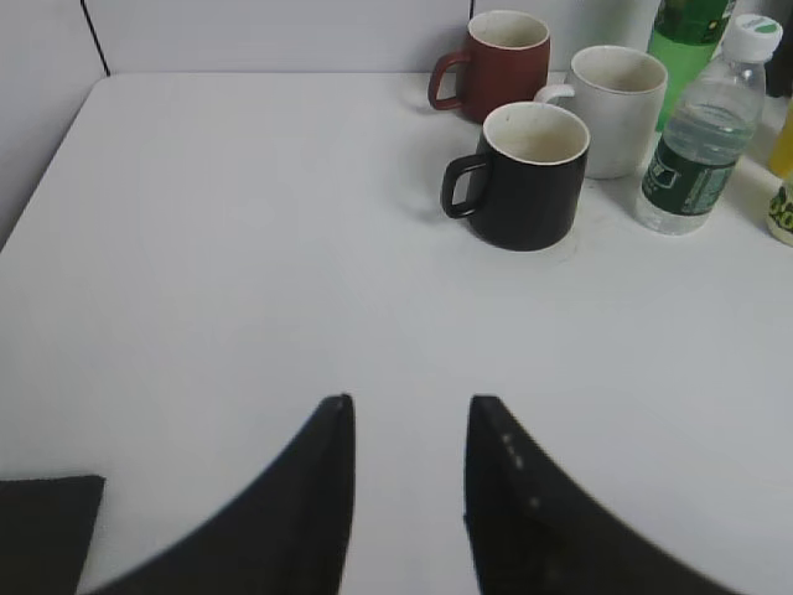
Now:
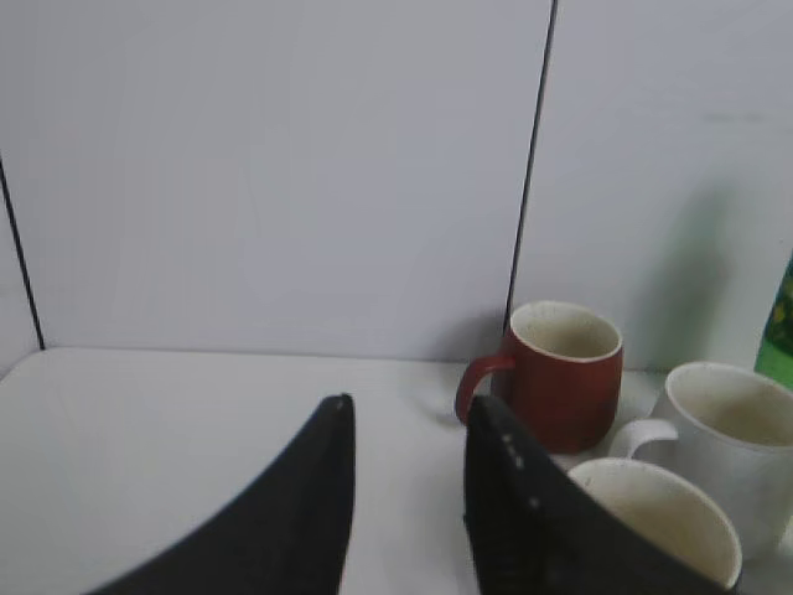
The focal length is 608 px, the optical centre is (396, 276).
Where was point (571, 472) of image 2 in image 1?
[496, 110]
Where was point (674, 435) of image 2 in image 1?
[572, 93]
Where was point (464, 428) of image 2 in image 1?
[436, 113]
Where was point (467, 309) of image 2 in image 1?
[438, 24]
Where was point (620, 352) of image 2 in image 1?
[547, 41]
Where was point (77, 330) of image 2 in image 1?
[133, 58]
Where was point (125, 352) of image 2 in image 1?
[173, 75]
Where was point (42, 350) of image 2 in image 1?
[108, 76]
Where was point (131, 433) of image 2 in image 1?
[197, 125]
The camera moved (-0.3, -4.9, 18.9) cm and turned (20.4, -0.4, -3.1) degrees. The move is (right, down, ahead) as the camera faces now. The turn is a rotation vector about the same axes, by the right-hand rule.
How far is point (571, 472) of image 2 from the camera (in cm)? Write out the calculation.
In image 1: (496, 110)
Lens distortion: small
Without the rotation = (496, 110) rotated by (-20.4, 0.4, 3.1) degrees = (500, 336)
Parallax in y = 336 - 472 = -136 px
Pixels from centre = 336 - 276 = 60 px
Depth = (focal length * move down - pixels from centre * move ahead) / parallax = (608 * (-4.9) - 60 * 18.9) / (-136) = (-2979.2 - 1134) / (-136) = -4113.2 / (-136) = 30.2 cm
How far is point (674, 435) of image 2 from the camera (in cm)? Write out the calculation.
In image 1: (572, 93)
Lens distortion: small
Without the rotation = (572, 93) rotated by (-20.4, 0.4, 3.1) degrees = (573, 324)
Parallax in y = 324 - 435 = -111 px
Pixels from centre = 324 - 276 = 48 px
Depth = (focal length * move down - pixels from centre * move ahead) / parallax = (608 * (-4.9) - 48 * 18.9) / (-111) = (-2979.2 - 907.2) / (-111) = -3886.4 / (-111) = 35.0 cm
